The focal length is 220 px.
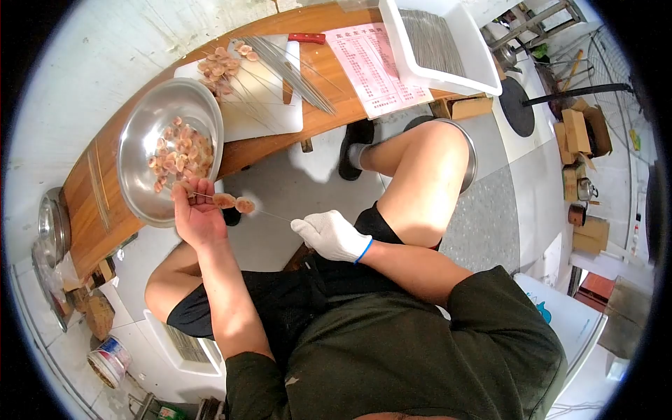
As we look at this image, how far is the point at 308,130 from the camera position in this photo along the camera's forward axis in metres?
0.464

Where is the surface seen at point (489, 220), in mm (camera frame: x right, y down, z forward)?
(796, 29, 910)

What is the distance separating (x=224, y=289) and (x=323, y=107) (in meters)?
0.429

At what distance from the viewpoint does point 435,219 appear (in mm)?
368

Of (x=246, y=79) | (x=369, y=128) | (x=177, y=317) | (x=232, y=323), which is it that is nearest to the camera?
(x=232, y=323)

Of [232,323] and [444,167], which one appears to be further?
[444,167]

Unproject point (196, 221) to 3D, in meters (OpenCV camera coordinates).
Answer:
(-0.204, 0.009, 0.269)

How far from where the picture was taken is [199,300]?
1.149ft

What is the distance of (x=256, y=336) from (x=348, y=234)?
0.241m

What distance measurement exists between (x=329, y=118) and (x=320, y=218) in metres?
0.247

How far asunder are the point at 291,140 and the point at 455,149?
34.7 cm

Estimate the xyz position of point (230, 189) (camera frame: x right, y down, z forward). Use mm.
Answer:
(-410, -99, 765)

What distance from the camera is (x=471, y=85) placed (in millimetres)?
376

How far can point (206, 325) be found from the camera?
338mm

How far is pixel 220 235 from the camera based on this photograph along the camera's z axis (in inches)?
11.80

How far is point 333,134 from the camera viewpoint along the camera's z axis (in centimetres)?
76.8

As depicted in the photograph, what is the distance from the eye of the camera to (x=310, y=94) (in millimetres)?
451

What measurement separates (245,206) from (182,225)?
0.361ft

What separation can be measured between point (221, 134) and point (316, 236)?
264 millimetres

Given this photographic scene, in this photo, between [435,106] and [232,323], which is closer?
[232,323]

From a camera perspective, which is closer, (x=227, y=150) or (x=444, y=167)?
(x=444, y=167)

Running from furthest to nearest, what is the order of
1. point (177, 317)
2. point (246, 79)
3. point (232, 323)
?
point (246, 79) → point (177, 317) → point (232, 323)

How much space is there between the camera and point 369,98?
0.472m
